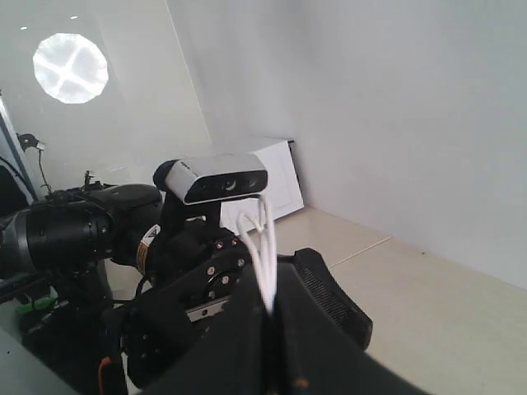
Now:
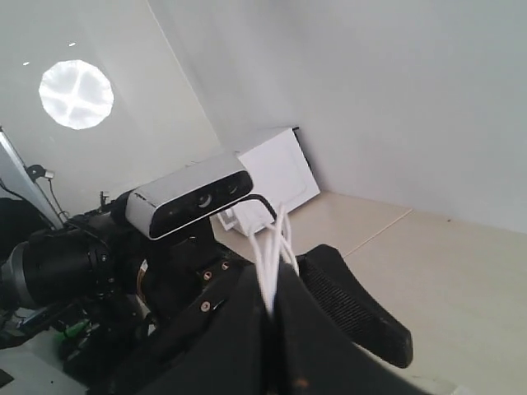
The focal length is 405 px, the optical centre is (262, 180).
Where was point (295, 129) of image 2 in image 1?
[290, 142]
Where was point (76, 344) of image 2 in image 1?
[40, 318]
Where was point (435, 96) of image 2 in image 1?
[429, 136]
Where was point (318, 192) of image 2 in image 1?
[302, 206]
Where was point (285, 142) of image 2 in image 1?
[278, 153]
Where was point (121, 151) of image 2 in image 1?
[112, 134]
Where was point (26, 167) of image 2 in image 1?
[19, 135]
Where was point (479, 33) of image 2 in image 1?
[480, 87]
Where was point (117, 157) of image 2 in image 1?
[107, 139]
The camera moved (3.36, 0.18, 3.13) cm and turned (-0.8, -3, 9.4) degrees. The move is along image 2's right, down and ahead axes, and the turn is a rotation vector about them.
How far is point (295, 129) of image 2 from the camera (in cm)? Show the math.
In image 1: (290, 142)
Lens distortion: small
With the camera's turn undone = (290, 142) rotated by (0.8, 3, -9.4) degrees = (304, 130)
Disparity in x = 304 − 295 = 9 px, too small to triangulate
Depth by eye ≈ 130.0 cm
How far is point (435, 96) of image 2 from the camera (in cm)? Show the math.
In image 1: (429, 136)
Lens distortion: small
With the camera's turn undone = (429, 136) rotated by (0.8, 3, -9.4) degrees = (444, 100)
Disparity in x = 444 − 435 = 9 px, too small to triangulate
Depth by eye ≈ 75.7 cm
